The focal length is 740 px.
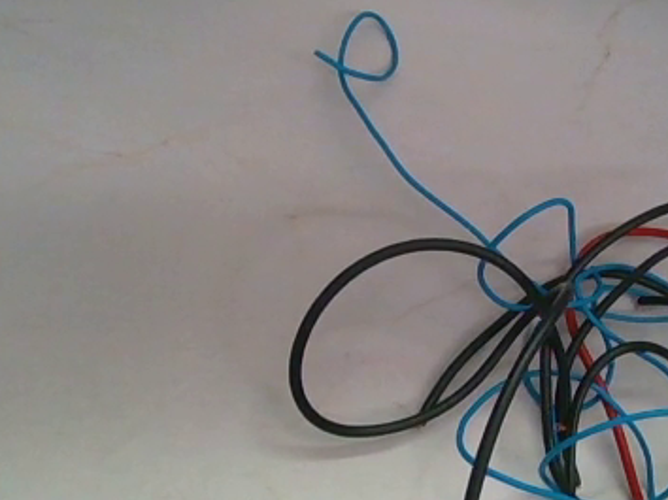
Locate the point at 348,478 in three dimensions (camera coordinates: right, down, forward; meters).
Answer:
(0.004, 0.063, 0.202)

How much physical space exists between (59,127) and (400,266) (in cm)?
10.5

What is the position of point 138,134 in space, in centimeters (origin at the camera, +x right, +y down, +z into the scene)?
(-5.6, -3.3, 22.6)

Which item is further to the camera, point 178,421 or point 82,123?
point 82,123

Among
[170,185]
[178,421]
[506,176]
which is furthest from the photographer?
[506,176]

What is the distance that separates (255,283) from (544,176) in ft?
0.35

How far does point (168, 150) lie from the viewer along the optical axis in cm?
22.6

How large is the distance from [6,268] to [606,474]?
0.18 metres

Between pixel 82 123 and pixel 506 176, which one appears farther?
pixel 506 176

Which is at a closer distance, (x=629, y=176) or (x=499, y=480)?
(x=499, y=480)

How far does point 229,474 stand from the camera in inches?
7.76

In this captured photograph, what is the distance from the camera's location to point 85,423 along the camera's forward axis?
19.5 centimetres

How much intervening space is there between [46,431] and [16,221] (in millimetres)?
56

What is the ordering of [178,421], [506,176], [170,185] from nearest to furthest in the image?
[178,421], [170,185], [506,176]

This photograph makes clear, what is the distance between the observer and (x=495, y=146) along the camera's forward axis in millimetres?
251

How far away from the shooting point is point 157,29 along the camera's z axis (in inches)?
9.43

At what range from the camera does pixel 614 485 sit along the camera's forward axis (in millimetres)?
216

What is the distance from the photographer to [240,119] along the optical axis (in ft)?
0.77

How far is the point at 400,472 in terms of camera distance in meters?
0.20

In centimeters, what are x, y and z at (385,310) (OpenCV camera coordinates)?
(1.6, 1.8, 22.2)

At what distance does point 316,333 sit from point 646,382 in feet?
0.36

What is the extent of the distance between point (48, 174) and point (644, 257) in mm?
190

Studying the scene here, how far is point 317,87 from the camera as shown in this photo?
0.24 metres
